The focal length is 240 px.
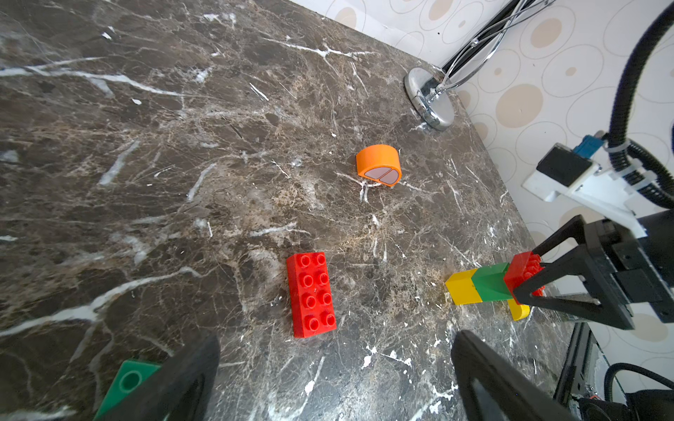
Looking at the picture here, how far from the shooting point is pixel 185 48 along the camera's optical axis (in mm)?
241

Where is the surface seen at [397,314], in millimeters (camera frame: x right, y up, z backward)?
(74, -111, -270)

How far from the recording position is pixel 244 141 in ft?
0.791

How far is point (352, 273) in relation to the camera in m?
0.256

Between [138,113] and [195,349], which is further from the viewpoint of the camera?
[138,113]

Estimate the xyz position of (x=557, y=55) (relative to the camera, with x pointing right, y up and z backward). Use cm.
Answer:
(54.8, 35.5, -57.5)

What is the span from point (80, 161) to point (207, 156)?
81 mm

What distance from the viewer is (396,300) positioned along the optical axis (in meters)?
0.275

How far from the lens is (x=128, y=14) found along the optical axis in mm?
221

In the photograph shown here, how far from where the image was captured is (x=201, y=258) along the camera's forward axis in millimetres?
182

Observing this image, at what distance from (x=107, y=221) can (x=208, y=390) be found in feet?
0.460

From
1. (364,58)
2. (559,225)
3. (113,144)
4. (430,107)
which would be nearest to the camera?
(113,144)

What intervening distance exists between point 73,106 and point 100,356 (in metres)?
0.165

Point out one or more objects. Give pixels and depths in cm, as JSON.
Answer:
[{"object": "orange dome", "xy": [378, 164], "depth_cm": 30.3}, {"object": "metal stand", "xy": [430, 105], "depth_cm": 49.6}, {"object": "table", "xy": [145, 182], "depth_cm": 18.0}]

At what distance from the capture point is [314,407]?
18.9cm

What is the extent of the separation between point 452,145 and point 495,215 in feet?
0.571

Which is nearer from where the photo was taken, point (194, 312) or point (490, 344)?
point (194, 312)

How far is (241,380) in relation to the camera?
0.169 m
